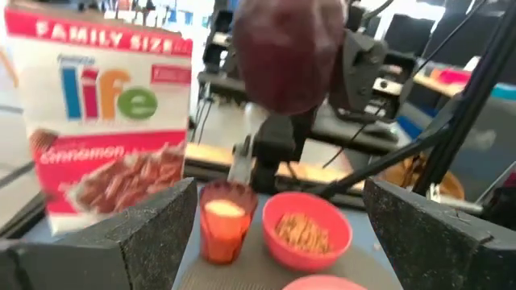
- sideways move needed to align with the small translucent pink cup at x=224, y=230 (inches)?
- 2.4 inches left
- How far does the arm still need to advance before the fingertips are even with the small translucent pink cup at x=224, y=230 (inches)?
- 8.2 inches
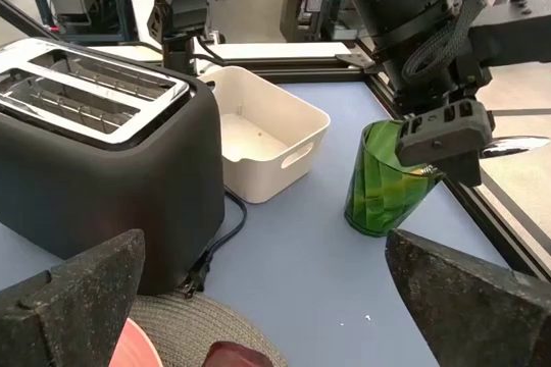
- sideways move needed to align with the green cup at x=384, y=178 (inches)?
- 5.4 inches right
- How far does the arm still need to advance before the fingertips are even with the green cup at x=384, y=178 (inches)?
- 8.1 inches
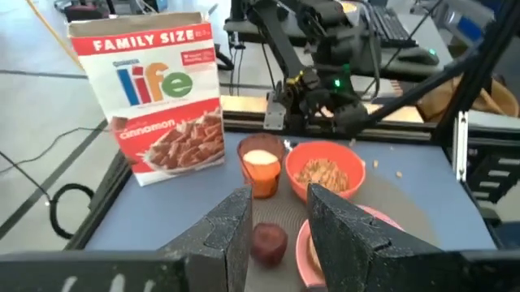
- sideways move needed to align with the small cup (inches)?
- 0.5 inches left
- How far does the arm still need to advance before the fingertips are even with the dark red fruit (inches)?
- 8.9 inches
